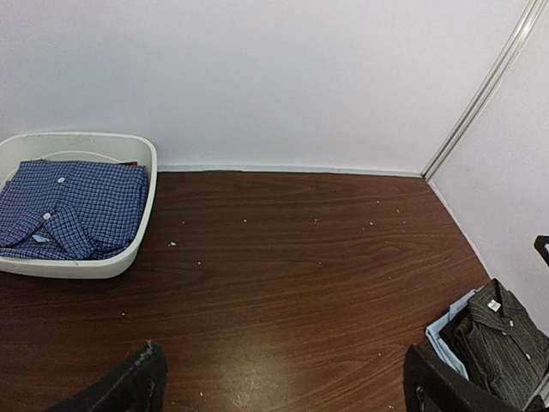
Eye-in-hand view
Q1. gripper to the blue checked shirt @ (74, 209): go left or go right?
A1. Left.

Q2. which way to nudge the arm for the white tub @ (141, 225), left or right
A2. Left.

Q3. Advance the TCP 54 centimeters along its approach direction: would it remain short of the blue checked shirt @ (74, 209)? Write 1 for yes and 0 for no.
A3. 0

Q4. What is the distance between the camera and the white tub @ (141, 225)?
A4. 35.7 centimeters.

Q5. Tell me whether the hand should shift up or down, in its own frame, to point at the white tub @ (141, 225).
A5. Down.

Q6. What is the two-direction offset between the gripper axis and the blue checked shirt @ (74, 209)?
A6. Left 32.4 centimeters; down 5.7 centimeters.

